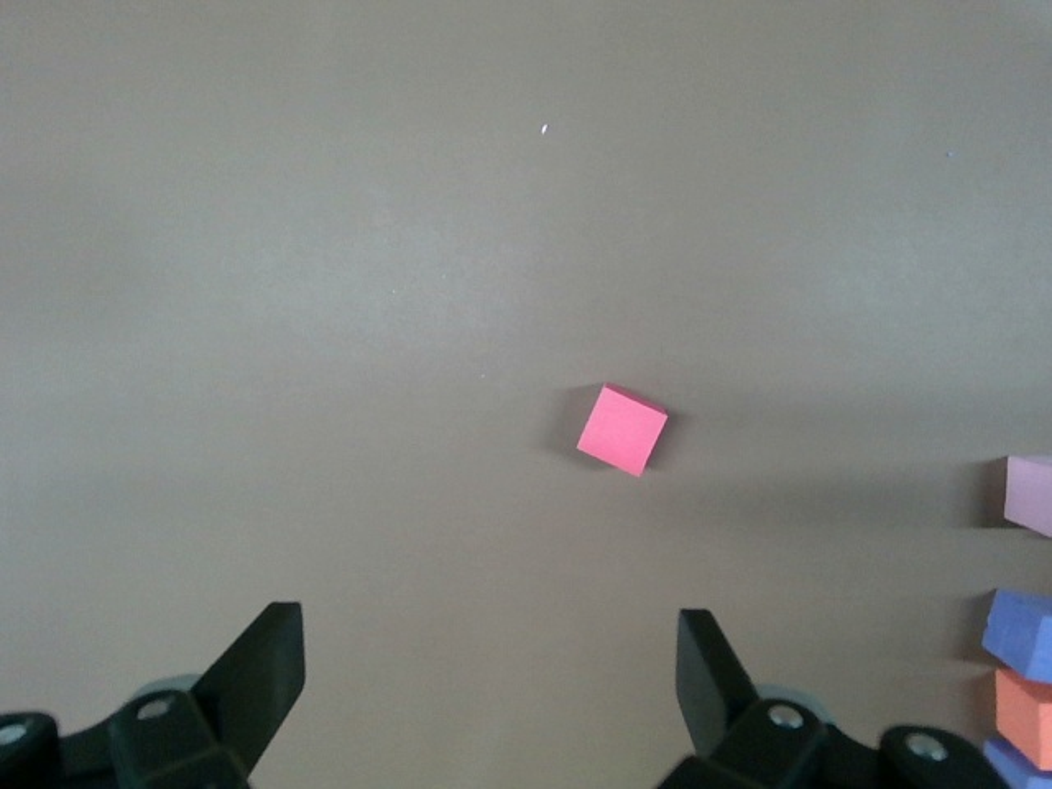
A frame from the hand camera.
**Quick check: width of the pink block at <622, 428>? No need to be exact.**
Just about 2 in.

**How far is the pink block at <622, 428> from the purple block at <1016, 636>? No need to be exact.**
That's roughly 16 in.

